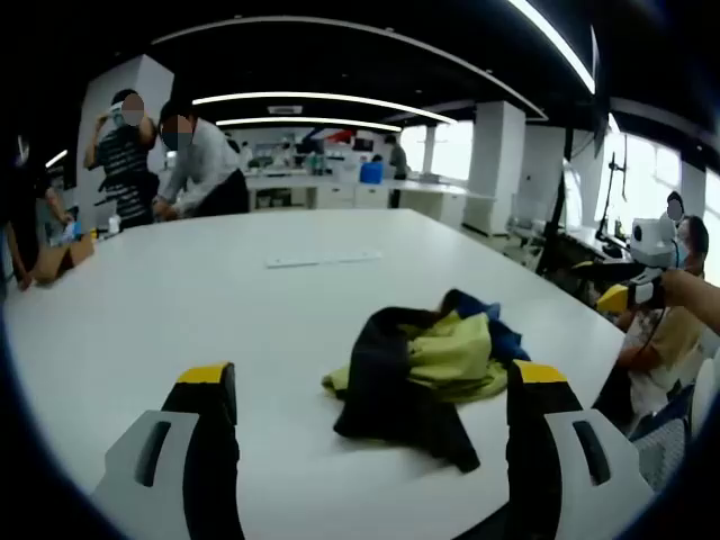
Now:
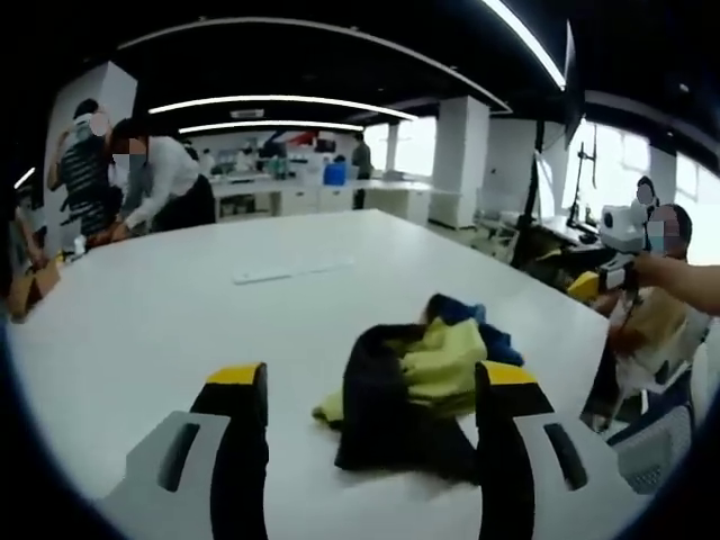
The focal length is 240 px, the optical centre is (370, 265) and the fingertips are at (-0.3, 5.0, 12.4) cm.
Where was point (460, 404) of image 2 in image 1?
[466, 391]
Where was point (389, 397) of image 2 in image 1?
[394, 374]
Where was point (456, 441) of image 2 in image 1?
[452, 425]
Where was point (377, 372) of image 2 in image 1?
[385, 350]
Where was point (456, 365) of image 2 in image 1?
[459, 351]
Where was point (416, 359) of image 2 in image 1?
[424, 343]
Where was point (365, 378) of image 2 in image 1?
[373, 354]
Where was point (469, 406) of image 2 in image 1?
[475, 395]
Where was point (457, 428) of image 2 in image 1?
[454, 412]
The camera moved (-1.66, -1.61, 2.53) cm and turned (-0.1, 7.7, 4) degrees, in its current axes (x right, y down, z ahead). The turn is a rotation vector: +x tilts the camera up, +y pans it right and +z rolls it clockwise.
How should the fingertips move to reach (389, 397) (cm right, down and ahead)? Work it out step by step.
Same point in image 1: (394, 374)
Lens distortion: too large to triangulate
Depth by eye ≈ 18.4 cm
Right of the camera ≈ 1.7 cm
Down from the camera ≈ 11.4 cm
Offset = (right, down, depth) − fingertips = (1.7, 11.4, 18.4) − (-0.3, 5.0, 12.4) = (2.0, 6.4, 6.0) cm
Would closing now pinch that exact spot? no
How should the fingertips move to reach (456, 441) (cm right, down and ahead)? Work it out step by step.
Same point in image 1: (452, 425)
Lens distortion: too large to triangulate
Depth by eye ≈ 17.9 cm
Right of the camera ≈ 8.6 cm
Down from the camera ≈ 17.6 cm
Offset = (right, down, depth) − fingertips = (8.6, 17.6, 17.9) − (-0.3, 5.0, 12.4) = (8.9, 12.6, 5.5) cm
Would closing now pinch that exact spot? no
